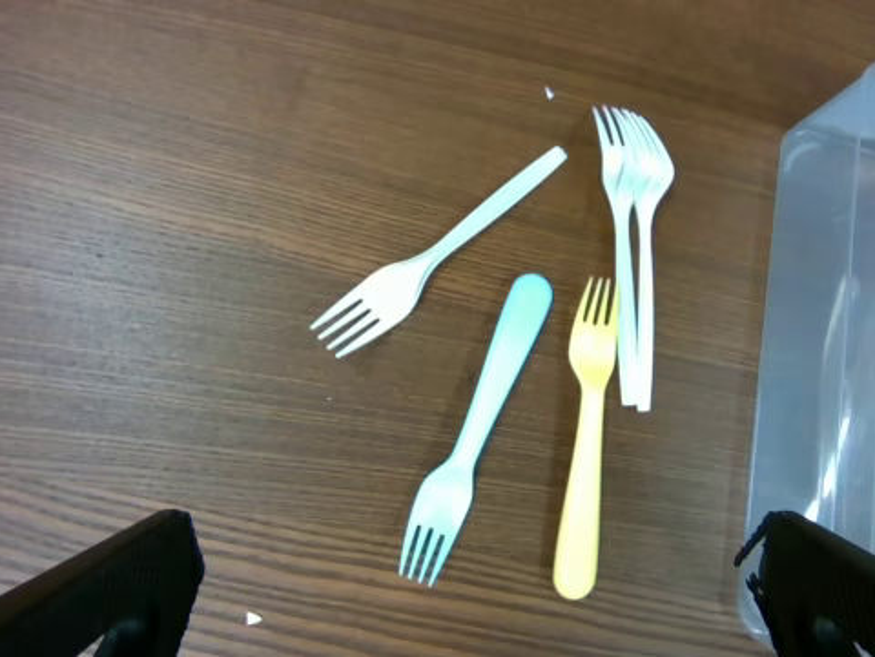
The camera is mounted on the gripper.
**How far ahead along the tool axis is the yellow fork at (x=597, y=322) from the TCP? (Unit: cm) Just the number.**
21.2

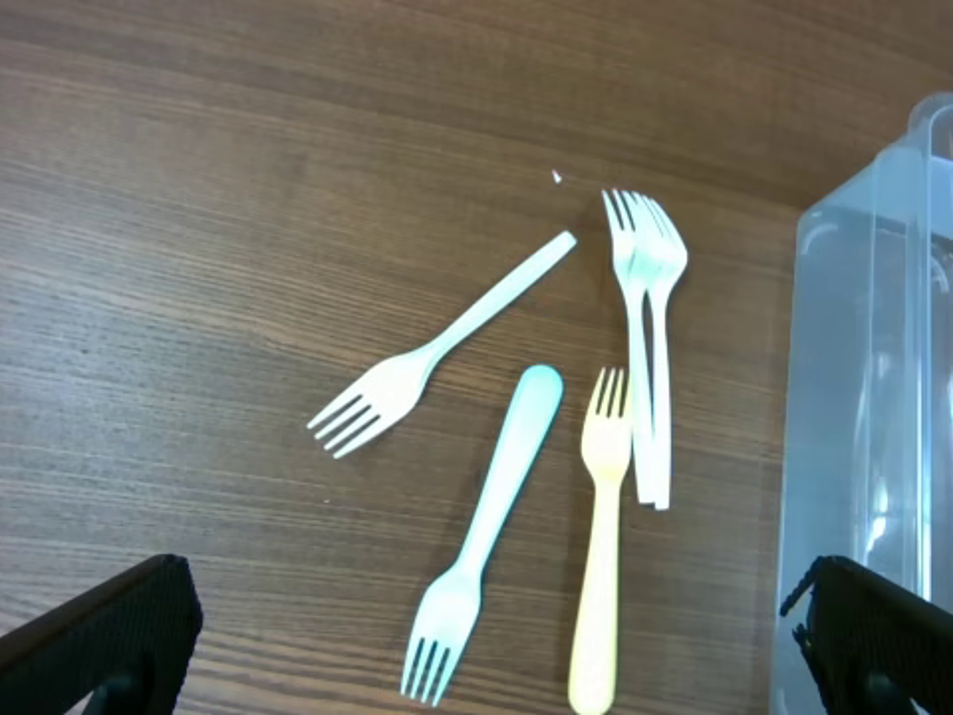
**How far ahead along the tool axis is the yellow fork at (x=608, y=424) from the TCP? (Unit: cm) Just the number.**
20.3

